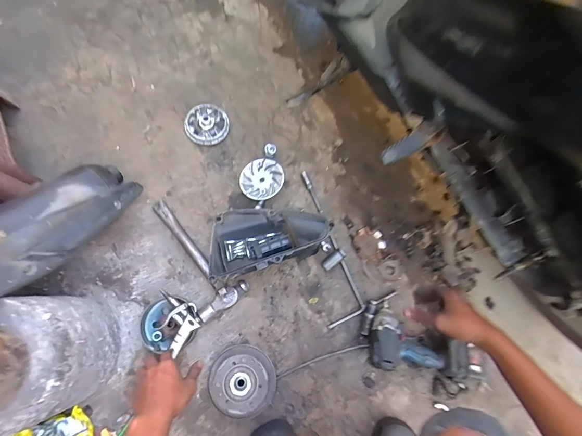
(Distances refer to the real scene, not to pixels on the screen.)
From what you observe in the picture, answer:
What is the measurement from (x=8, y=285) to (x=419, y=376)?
2.700 ft

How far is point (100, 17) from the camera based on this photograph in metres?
0.918

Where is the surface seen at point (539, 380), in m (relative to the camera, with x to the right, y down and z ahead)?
(0.321, 0.211, 0.425)

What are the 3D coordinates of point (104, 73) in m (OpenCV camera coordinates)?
(-0.495, -0.384, 0.874)

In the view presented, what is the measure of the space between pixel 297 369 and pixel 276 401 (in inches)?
3.14

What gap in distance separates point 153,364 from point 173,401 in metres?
0.088

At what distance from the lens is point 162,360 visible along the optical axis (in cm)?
52.5

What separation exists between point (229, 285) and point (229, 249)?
0.086m

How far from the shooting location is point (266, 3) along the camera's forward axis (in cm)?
102.8

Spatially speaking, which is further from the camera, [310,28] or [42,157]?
[310,28]

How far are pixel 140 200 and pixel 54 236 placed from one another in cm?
23.6

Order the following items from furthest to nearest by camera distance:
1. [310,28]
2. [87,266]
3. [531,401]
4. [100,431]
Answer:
[310,28], [87,266], [100,431], [531,401]

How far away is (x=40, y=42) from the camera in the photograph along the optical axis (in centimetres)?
87.8

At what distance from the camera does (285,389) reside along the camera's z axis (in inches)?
28.41

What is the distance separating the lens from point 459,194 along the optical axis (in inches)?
28.51

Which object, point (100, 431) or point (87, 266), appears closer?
point (100, 431)

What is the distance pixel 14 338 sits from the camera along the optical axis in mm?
503

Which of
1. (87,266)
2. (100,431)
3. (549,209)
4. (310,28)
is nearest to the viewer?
(549,209)

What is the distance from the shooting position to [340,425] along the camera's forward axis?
2.341ft

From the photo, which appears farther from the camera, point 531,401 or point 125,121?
point 125,121

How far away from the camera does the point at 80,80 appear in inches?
33.98

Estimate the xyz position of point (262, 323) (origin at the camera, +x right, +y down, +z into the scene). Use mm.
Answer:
(-65, 243, 757)

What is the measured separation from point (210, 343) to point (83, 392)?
0.242 metres
